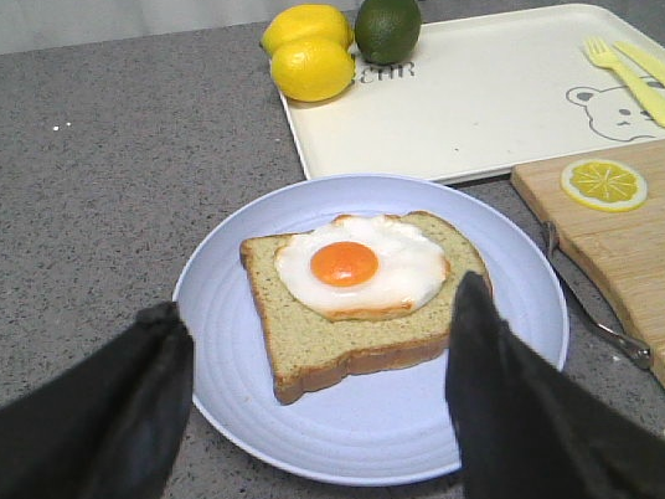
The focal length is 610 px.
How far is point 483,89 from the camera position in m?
0.569

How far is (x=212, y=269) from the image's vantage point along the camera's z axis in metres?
0.386

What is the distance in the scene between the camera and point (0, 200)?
0.483m

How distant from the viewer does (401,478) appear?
0.279 m

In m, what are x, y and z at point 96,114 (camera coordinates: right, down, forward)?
(-0.224, -0.127, 0.572)

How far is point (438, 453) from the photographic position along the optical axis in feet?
0.995

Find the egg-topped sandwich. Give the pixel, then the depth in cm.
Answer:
(362, 296), 34.7 cm

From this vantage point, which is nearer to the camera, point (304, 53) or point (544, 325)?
point (544, 325)

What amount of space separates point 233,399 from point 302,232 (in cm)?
13.2

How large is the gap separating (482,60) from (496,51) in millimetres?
26

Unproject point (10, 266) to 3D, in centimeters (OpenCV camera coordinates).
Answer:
(-22.4, 1.1, 42.8)

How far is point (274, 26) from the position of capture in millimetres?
574

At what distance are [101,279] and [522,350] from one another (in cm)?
37.0

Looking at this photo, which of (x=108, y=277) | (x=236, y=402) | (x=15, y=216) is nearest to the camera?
(x=236, y=402)

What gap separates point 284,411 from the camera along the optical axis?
329 millimetres

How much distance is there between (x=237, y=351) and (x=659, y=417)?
0.228 metres

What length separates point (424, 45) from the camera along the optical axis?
642 millimetres

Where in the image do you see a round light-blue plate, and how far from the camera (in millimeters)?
(233, 402), 327 millimeters

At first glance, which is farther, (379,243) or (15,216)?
(15,216)
